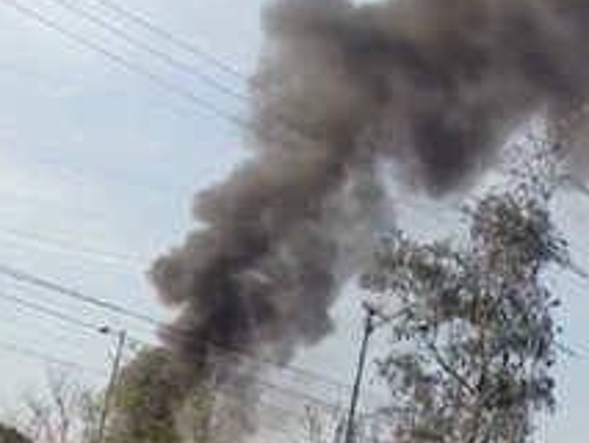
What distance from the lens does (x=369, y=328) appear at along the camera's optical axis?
33.9 metres

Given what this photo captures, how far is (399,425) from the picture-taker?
33.9m

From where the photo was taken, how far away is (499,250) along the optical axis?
34.4m

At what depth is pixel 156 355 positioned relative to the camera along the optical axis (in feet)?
126

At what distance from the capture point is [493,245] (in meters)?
34.5

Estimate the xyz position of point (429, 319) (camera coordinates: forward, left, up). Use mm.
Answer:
(34316, -2901, -2100)

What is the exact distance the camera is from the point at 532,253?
113 ft

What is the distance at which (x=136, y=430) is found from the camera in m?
36.8

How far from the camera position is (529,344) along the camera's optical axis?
34152 mm

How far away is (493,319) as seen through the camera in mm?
34152
